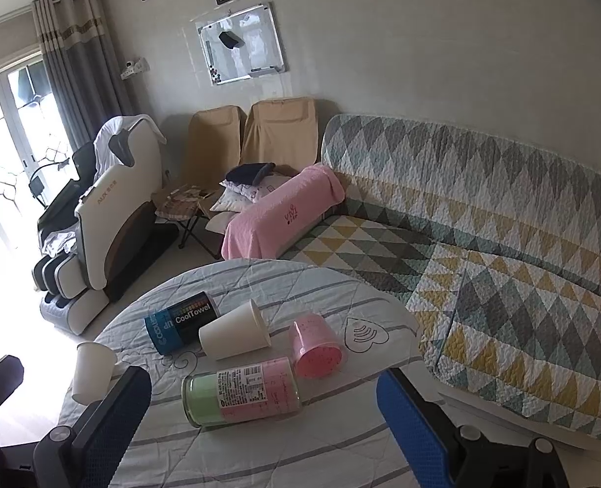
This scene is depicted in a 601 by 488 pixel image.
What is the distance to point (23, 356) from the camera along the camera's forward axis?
51.74 inches

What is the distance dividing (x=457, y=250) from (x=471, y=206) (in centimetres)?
18.8

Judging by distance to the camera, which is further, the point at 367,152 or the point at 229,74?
the point at 229,74

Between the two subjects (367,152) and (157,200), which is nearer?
(367,152)

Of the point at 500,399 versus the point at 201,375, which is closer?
the point at 201,375

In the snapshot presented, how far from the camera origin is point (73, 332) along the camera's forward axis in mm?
1392

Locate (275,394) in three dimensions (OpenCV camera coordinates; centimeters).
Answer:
(-2.4, 16.0, 29.6)

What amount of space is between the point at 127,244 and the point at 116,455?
1.950 m

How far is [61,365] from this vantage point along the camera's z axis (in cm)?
125.8

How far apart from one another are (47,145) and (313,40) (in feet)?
7.644

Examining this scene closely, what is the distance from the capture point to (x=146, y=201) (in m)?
1.875

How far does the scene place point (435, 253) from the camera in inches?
44.02

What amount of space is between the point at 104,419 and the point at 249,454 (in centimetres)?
28.4

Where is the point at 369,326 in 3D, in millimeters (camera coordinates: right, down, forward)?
(102, 117, 424)

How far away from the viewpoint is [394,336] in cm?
40.3

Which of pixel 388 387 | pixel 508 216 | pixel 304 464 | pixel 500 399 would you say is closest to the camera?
pixel 388 387

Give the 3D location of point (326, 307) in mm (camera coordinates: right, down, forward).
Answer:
(42, 99, 468)

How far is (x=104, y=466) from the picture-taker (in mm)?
57

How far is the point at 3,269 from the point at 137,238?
5.024 ft

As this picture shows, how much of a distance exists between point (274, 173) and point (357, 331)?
53.29 inches

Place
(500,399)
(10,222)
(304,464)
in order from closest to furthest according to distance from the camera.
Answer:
(304,464), (500,399), (10,222)

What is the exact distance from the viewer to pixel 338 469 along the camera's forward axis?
259mm

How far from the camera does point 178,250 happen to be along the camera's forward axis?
207.7cm
